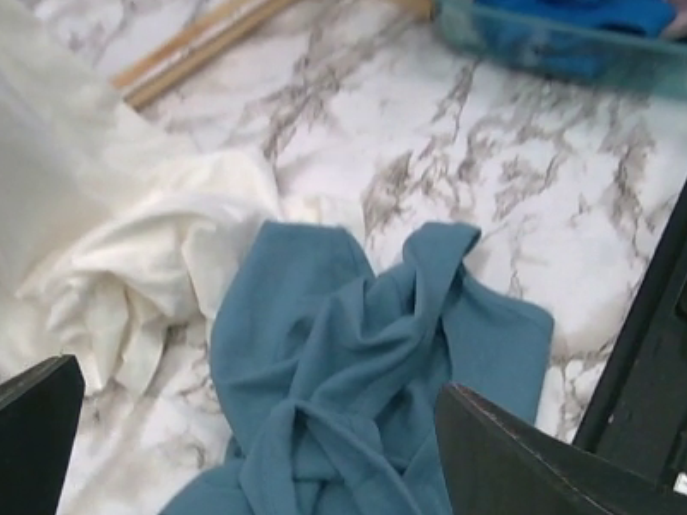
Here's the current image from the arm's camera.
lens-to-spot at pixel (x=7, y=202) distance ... 15.5 inches.
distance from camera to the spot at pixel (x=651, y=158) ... 22.8 inches.
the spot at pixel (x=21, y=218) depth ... 16.2 inches.
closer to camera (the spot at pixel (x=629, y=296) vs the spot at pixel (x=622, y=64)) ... The spot at pixel (x=629, y=296).
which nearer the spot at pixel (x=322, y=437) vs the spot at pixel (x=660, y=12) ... The spot at pixel (x=322, y=437).
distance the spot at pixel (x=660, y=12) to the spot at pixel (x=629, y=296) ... 9.8 inches.
